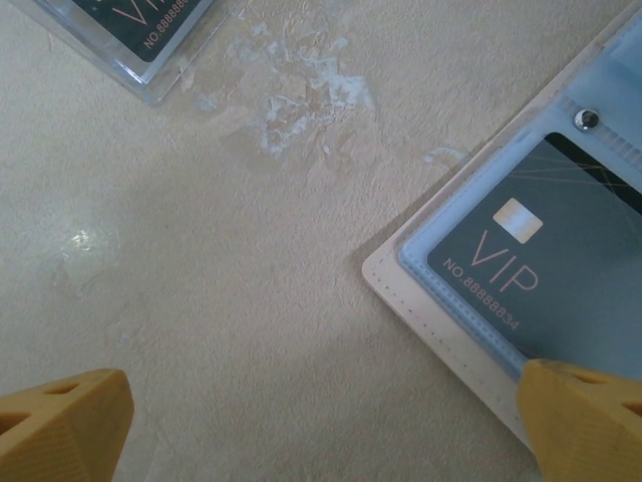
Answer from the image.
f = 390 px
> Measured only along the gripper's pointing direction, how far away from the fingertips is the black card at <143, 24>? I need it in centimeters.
8.3 cm.
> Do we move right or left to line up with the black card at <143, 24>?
Left, judging by the image.
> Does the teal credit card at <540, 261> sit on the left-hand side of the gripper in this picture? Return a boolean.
false
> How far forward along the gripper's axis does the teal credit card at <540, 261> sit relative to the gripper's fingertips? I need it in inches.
Looks like 0.9 in.
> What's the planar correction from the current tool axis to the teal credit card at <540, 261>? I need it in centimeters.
Move the gripper 6.0 cm right and 2.0 cm up.
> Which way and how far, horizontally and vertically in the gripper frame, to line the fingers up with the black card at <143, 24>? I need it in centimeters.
To line the gripper up with the black card at <143, 24> in its own frame, it should move 6.1 cm left and 8.0 cm up.
